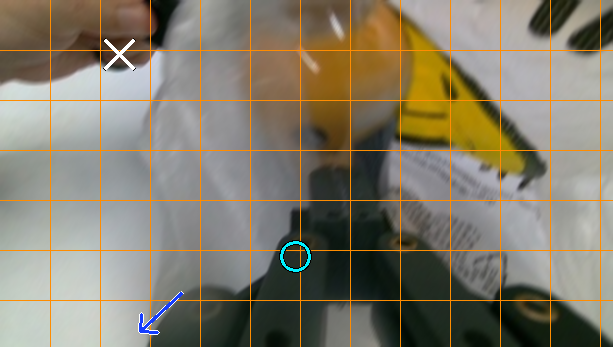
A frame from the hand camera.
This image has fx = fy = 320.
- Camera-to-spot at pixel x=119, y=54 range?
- Approx. 189 mm.
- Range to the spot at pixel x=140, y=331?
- Approx. 182 mm.
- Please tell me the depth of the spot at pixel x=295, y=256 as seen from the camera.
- Approx. 66 mm.
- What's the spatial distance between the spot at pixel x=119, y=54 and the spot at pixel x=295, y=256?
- Approx. 188 mm.
